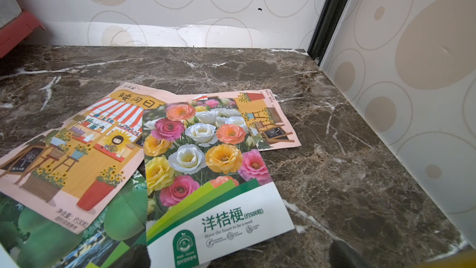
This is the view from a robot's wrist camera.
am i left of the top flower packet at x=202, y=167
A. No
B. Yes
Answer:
A
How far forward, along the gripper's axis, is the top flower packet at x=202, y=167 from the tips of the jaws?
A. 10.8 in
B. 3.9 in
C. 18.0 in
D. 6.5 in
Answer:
B
